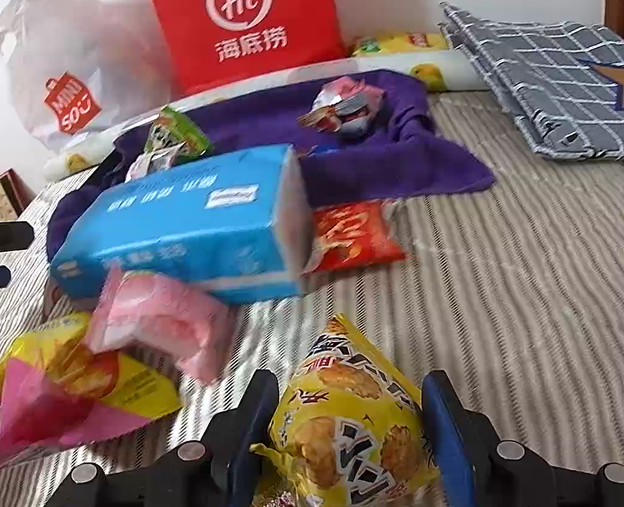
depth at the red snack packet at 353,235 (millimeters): 204
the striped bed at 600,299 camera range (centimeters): 15.7
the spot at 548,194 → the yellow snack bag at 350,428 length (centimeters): 22.9
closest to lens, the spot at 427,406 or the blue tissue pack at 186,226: spot at 427,406
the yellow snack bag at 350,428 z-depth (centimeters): 8.6
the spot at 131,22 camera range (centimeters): 46.4
